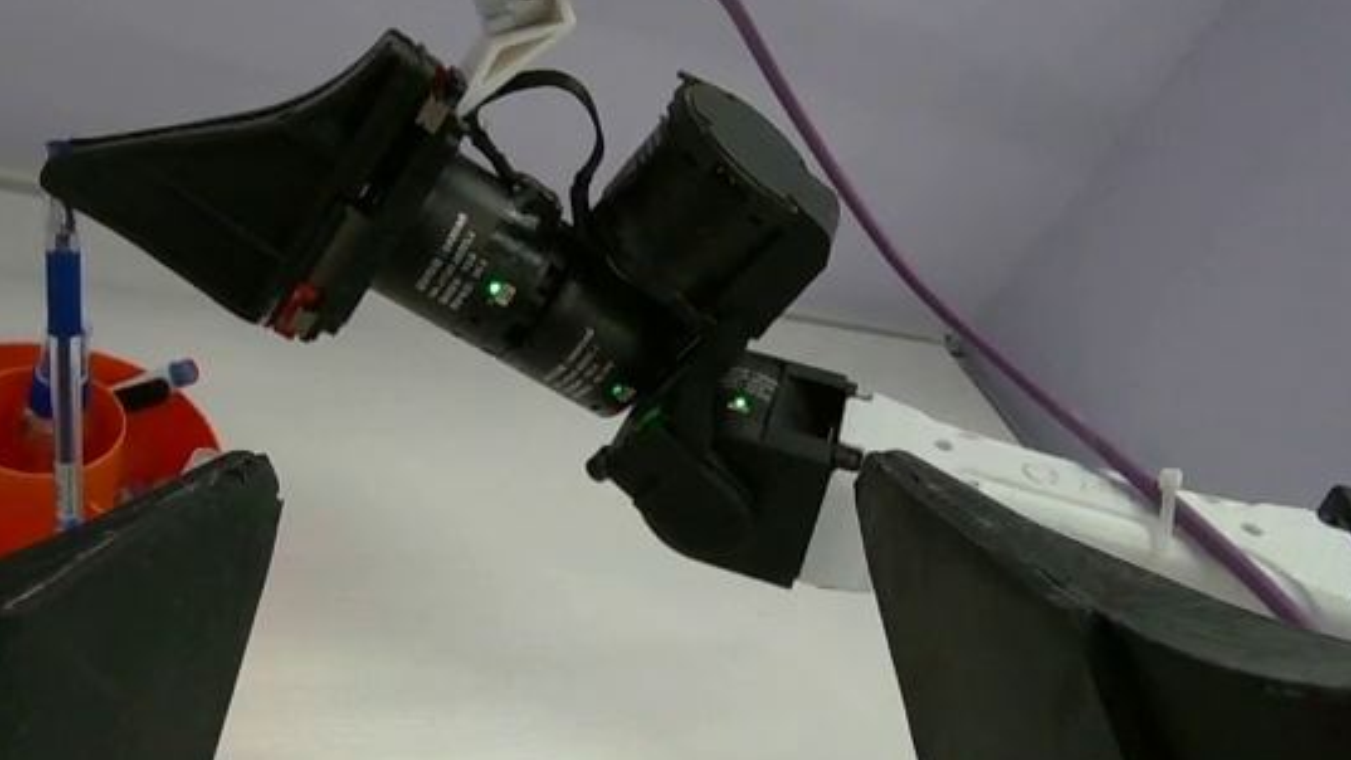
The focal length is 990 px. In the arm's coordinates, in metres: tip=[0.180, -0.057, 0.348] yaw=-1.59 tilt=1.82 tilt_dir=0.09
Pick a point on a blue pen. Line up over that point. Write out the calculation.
Blue pen: at (59, 403)
Spot straight below the gripper: below the picture
Offset right in the picture ≈ -0.124 m
Offset up in the picture ≈ 0.144 m
Picture right, in the arm's axes = (cos(yaw), sin(yaw)) = (cos(-1.59), sin(-1.59)) = (-0.019, -1.000)
Picture up, in the arm's axes = (-sin(yaw), cos(yaw)) = (1.000, -0.019)
Move = offset right · picture right + offset up · picture up = -0.124 · (-0.019, -1.000) + 0.144 · (1.000, -0.019) = (0.146, 0.121) m
New position = tip + move = (0.180, -0.057) + (0.146, 0.121) = (0.326, 0.064) m
Distance to move = √(0.146² + 0.121²) = 0.190 m
Lined up before the move (within 0.02 m)? 0.190 ≥ 0.02, so no
